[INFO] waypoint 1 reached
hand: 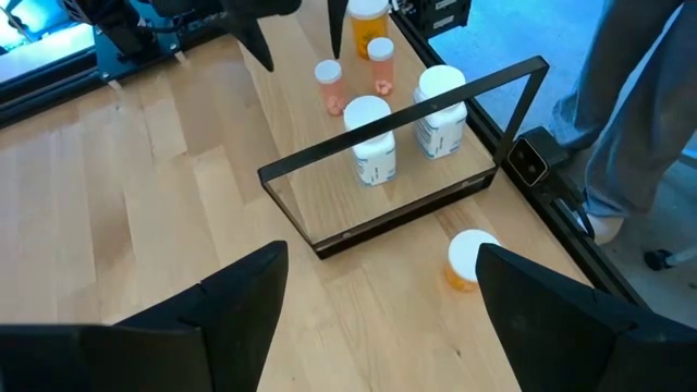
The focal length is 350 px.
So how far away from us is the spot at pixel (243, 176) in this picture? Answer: About 439 mm from the camera.
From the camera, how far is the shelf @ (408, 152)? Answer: Close to 368 mm.
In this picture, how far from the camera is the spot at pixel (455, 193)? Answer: 372 mm from the camera.
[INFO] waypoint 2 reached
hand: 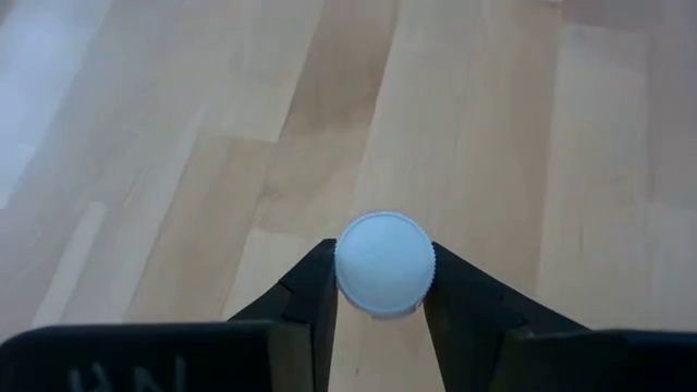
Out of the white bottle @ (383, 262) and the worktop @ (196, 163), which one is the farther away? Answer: The worktop, I'd say.
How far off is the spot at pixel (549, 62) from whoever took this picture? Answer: 196 mm or so.
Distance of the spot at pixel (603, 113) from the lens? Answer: Its depth is about 184 mm.
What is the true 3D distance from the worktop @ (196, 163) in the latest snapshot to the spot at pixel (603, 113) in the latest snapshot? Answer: Roughly 221 mm.
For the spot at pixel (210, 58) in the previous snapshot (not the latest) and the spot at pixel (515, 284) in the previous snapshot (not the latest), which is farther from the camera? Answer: Farther: the spot at pixel (210, 58) in the previous snapshot (not the latest)
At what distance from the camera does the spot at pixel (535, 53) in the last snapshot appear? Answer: Roughly 199 mm from the viewpoint.
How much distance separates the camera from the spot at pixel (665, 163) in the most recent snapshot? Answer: 174 mm from the camera.
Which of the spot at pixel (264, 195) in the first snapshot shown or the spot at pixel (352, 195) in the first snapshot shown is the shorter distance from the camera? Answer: The spot at pixel (352, 195) in the first snapshot shown is closest.
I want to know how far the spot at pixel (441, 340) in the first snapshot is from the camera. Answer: 331 mm from the camera.
